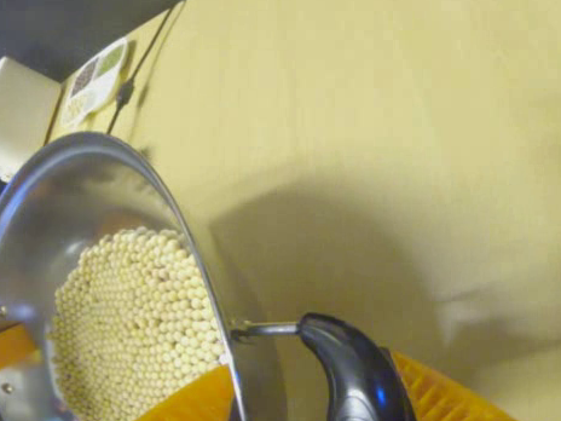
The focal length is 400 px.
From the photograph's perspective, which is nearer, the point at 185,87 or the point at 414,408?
the point at 414,408

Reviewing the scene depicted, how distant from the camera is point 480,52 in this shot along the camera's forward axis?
267 millimetres

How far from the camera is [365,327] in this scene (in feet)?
0.838

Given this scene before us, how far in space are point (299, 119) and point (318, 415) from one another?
11.13 inches

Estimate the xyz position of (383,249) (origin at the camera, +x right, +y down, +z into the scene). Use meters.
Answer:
(0.073, 0.032, 0.266)

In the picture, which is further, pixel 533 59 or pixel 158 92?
pixel 158 92

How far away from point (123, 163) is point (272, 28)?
0.322 metres

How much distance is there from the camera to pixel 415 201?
10.38 inches

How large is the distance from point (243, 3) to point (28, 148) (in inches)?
19.06

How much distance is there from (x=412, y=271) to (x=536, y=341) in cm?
10.2

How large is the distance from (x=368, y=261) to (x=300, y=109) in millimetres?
172

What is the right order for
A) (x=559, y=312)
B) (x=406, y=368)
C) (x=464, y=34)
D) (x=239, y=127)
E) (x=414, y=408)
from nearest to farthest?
(x=414, y=408), (x=406, y=368), (x=559, y=312), (x=464, y=34), (x=239, y=127)

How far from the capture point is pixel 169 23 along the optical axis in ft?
1.799

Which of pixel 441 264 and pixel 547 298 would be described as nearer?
pixel 547 298

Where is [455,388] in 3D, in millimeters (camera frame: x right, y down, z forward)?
(54, 65, 103)

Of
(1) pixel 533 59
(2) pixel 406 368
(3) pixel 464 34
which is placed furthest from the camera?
(3) pixel 464 34

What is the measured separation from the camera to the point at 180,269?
216mm

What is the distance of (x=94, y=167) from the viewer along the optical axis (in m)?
0.203

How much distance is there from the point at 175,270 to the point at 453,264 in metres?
0.176

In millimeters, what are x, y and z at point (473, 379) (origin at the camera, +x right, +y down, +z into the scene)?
(121, 125, 206)

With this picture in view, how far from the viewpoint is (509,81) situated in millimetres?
248

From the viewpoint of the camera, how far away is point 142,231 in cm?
23.7

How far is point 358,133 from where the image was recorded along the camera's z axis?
1.002ft
